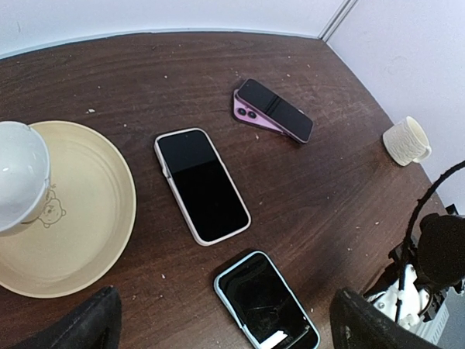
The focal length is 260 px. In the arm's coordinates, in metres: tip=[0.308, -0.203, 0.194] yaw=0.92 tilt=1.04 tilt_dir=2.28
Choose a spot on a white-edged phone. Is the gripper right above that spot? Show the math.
White-edged phone: at (215, 213)
Where the gripper would land: (165, 314)
Gap right in the image ≈ 0.048 m
Gap up in the image ≈ 0.120 m
Image right, in the arm's axes = (cos(yaw), sin(yaw)) = (cos(0.92), sin(0.92)) = (0.606, 0.796)
Image up, in the arm's axes = (-sin(yaw), cos(yaw)) = (-0.796, 0.606)
Move = gap right · image right + gap up · image up = 0.048 · (0.606, 0.796) + 0.120 · (-0.796, 0.606) = (-0.066, 0.111) m
New position = tip + move = (0.308, -0.203) + (-0.066, 0.111) = (0.242, -0.092) m
Distance to move = √((-0.066)² + 0.111²) = 0.129 m
Lined up (within 0.02 m)? 0.129 ≥ 0.02, so no
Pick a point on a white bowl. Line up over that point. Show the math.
White bowl: at (9, 157)
Where the gripper would land: (165, 314)
Gap right in the image ≈ -0.195 m
Gap up in the image ≈ 0.122 m
Image right, in the arm's axes = (cos(yaw), sin(yaw)) = (cos(0.92), sin(0.92)) = (0.606, 0.796)
Image up, in the arm's axes = (-sin(yaw), cos(yaw)) = (-0.796, 0.606)
Move = gap right · image right + gap up · image up = -0.195 · (0.606, 0.796) + 0.122 · (-0.796, 0.606) = (-0.215, -0.081) m
New position = tip + move = (0.308, -0.203) + (-0.215, -0.081) = (0.093, -0.284) m
Distance to move = √((-0.215)² + (-0.081)²) = 0.230 m
Already lined up (within 0.02 m)? 0.230 ≥ 0.02, so no
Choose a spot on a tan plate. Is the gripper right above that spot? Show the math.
Tan plate: at (78, 238)
Where the gripper would land: (165, 314)
Gap right in the image ≈ -0.101 m
Gap up in the image ≈ 0.065 m
Image right, in the arm's axes = (cos(yaw), sin(yaw)) = (cos(0.92), sin(0.92)) = (0.606, 0.796)
Image up, in the arm's axes = (-sin(yaw), cos(yaw)) = (-0.796, 0.606)
Move = gap right · image right + gap up · image up = -0.101 · (0.606, 0.796) + 0.065 · (-0.796, 0.606) = (-0.113, -0.041) m
New position = tip + move = (0.308, -0.203) + (-0.113, -0.041) = (0.195, -0.244) m
Distance to move = √((-0.113)² + (-0.041)²) = 0.120 m
Lined up (within 0.02 m)? 0.120 ≥ 0.02, so no
